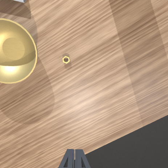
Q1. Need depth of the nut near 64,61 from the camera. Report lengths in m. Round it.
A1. The camera sees the nut near 64,61 at a depth of 0.39 m.

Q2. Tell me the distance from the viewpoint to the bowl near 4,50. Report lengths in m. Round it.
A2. The bowl near 4,50 lies at roughly 0.38 m from the camera.

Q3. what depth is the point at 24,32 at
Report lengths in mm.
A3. The range from the camera to the point at 24,32 is 353 mm.

